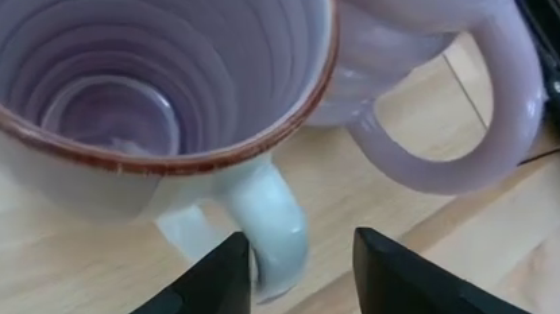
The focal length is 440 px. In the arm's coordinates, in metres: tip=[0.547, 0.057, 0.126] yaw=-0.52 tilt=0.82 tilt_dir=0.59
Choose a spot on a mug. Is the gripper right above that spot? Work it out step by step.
Mug: at (123, 46)
Going straight down, the gripper lands at: (201, 284)
Offset right in the image ≈ -0.045 m
Offset up in the image ≈ 0.071 m
Image right, in the arm's axes = (cos(yaw), sin(yaw)) = (cos(-0.52), sin(-0.52)) = (0.868, -0.497)
Image up, in the arm's axes = (-sin(yaw), cos(yaw)) = (0.497, 0.868)
Move = offset right × image right + offset up × image up = -0.045 × (0.868, -0.497) + 0.071 × (0.497, 0.868) = (-0.004, 0.084) m
Target = tip + move = (0.547, 0.057) + (-0.004, 0.084) = (0.543, 0.141) m
Length of the move = √((-0.004)² + 0.084²) = 0.084 m
Lined up (within 0.02 m)? 0.084 ≥ 0.02, so no
